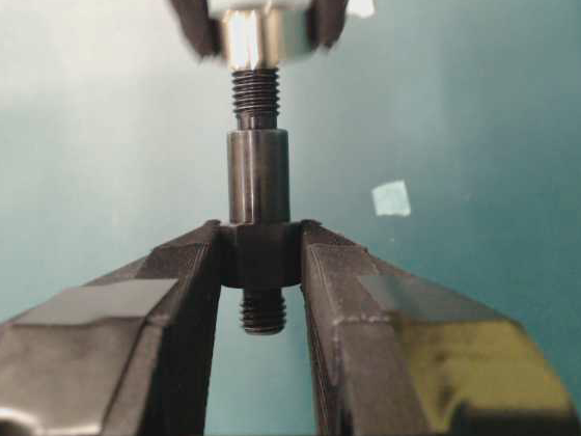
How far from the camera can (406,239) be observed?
23.5 cm

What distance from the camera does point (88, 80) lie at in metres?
0.286

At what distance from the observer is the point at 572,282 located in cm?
21.9

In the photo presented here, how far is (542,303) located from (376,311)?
14.1cm

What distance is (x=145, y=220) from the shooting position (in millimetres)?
254

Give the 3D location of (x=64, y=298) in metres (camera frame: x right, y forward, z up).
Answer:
(-0.033, 0.099, -0.012)

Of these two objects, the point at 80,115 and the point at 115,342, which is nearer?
the point at 115,342

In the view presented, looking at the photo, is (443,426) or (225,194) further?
(225,194)

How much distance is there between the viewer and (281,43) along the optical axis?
14.0 centimetres

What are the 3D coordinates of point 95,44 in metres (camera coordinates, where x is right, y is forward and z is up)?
(-0.085, 0.294, 0.076)

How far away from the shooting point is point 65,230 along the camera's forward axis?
257 millimetres

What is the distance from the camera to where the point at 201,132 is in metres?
0.266

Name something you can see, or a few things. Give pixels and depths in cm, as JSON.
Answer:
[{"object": "shaft", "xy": [258, 173], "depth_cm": 14.6}]

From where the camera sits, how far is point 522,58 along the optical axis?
0.846 feet

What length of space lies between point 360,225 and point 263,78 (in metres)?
0.104

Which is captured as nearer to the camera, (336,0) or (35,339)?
(35,339)

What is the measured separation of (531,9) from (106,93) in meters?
0.175

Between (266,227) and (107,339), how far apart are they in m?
0.060
